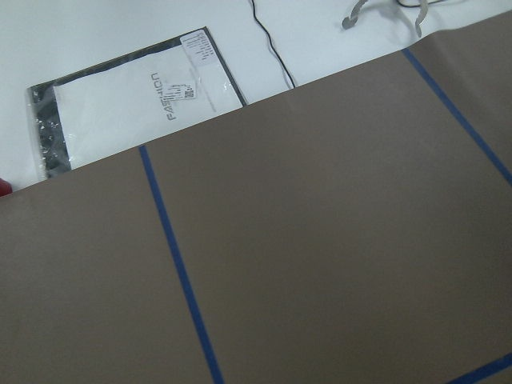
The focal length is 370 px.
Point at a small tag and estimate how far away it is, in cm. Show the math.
Pixel: (182, 91)
Edges: (163, 92), (195, 89)
Size in pixels = sqrt((195 - 163)^2 + (92 - 89)^2) = 32 px
Physical size ≈ 5.9 cm
Depth = focal length * physical size / size in pixels = 370 * 5.9 / 32 = 68.2 cm
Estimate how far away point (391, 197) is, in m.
0.444
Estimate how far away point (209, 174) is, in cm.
47.6
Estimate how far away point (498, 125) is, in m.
0.474
